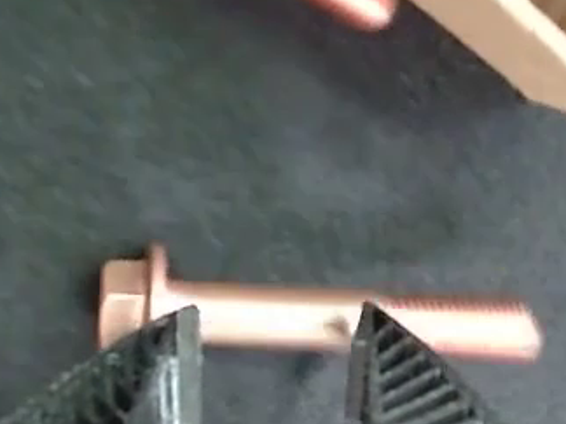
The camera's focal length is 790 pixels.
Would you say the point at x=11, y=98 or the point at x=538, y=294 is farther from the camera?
The point at x=538, y=294, I'd say.
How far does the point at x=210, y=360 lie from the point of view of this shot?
The point at x=210, y=360 sits about 5 inches away.
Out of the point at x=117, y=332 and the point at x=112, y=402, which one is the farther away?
I'd go with the point at x=117, y=332.
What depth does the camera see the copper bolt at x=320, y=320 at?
Estimated at 5 inches.
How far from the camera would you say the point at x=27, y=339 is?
5 inches, roughly.
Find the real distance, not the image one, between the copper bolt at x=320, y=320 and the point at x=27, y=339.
I'd say 2 inches.
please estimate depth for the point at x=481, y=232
About 6 inches from the camera.
